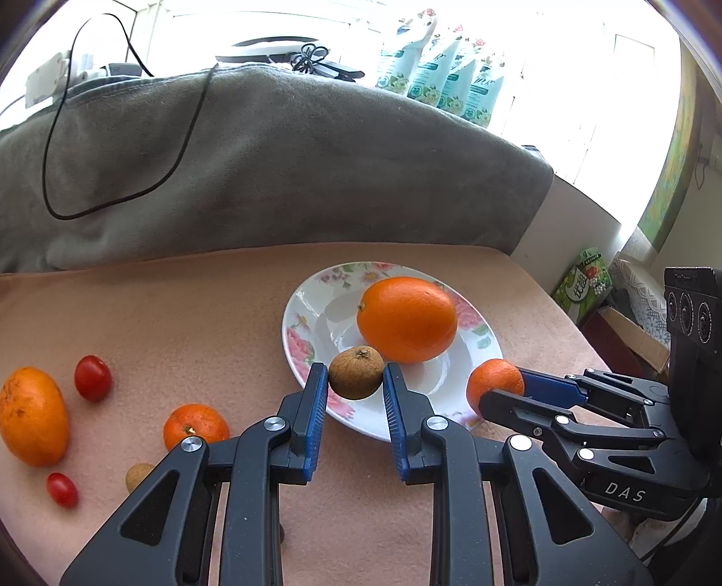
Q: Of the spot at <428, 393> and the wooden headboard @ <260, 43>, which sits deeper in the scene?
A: I can't spot any wooden headboard.
